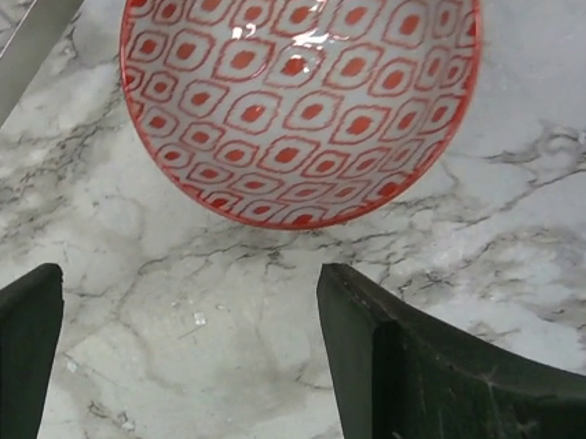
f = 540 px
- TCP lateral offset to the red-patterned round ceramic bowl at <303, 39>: Right by 4 cm
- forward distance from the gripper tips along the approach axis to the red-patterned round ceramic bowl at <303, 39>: 11 cm
